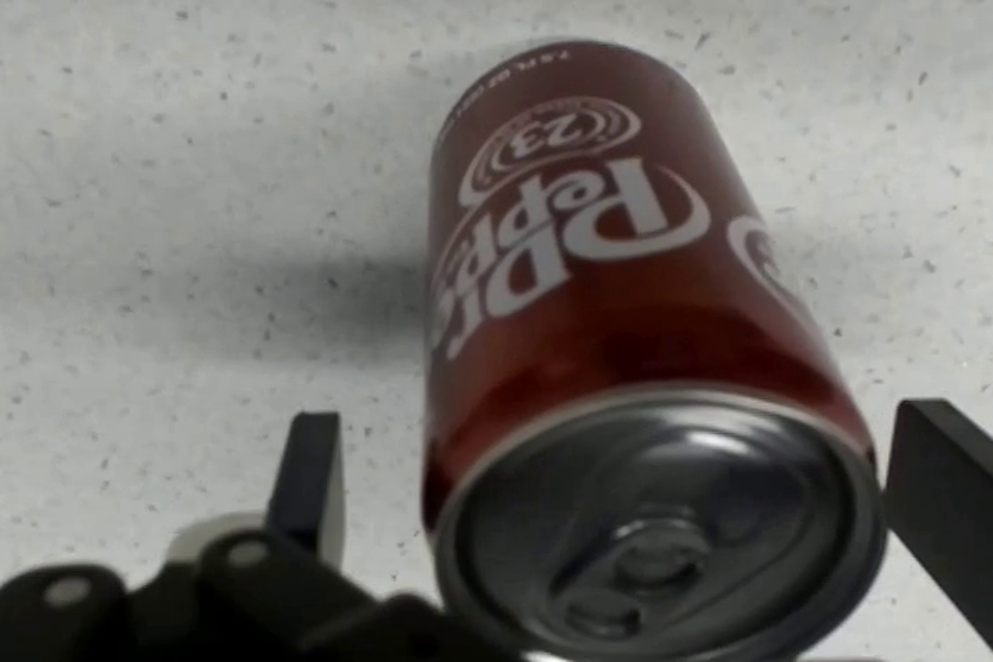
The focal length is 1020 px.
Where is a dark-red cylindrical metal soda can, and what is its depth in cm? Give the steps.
Position in the image: (655, 495)
Edges: (428, 356), (831, 356)
Size in pixels = 831 - 428 = 403 px
Physical size: about 5.1 cm
Depth = focal length * physical size / size in pixels = 1020 * 5.1 / 403 = 12.9 cm
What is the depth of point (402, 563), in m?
0.276
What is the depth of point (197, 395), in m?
0.243
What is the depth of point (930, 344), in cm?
23.3
